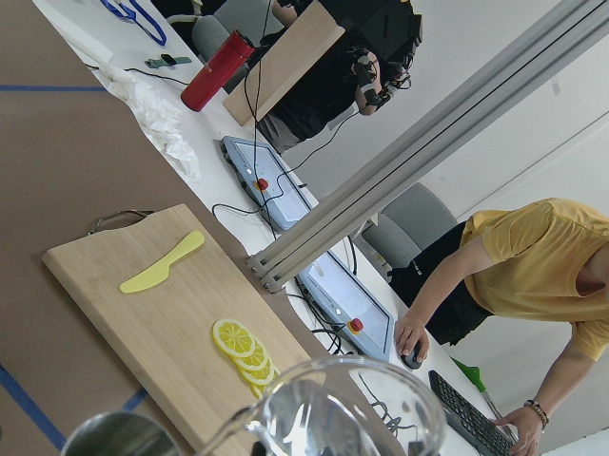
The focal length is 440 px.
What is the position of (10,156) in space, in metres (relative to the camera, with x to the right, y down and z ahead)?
(-0.333, -0.080, 0.496)

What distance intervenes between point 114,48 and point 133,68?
6.2 cm

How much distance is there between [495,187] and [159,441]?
246.0 cm

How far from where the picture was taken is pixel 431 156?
56.4 cm

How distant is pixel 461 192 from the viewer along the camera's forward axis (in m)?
2.42

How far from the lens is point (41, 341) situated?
1.298 feet

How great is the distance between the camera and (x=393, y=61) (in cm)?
115.1

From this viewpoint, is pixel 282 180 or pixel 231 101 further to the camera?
pixel 231 101

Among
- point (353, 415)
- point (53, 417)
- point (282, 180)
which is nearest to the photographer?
point (353, 415)

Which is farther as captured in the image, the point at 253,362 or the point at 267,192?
the point at 267,192

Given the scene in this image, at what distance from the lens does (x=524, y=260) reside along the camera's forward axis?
133.4cm

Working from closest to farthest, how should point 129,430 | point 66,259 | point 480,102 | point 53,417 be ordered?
1. point 129,430
2. point 53,417
3. point 66,259
4. point 480,102

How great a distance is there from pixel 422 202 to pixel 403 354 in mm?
1287

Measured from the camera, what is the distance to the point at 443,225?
2315 mm

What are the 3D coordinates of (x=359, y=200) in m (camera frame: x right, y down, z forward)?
(0.073, -0.035, 0.604)

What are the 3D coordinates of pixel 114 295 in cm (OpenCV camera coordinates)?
(-20.0, 7.3, 46.1)

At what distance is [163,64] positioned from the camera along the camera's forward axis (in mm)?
1169

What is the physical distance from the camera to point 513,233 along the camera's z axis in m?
1.31

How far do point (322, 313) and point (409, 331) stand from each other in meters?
0.34

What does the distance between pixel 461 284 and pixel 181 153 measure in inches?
45.66

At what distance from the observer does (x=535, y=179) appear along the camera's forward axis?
2.30 meters

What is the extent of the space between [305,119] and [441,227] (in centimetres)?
107.4

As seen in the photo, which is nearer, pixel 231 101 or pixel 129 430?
pixel 129 430
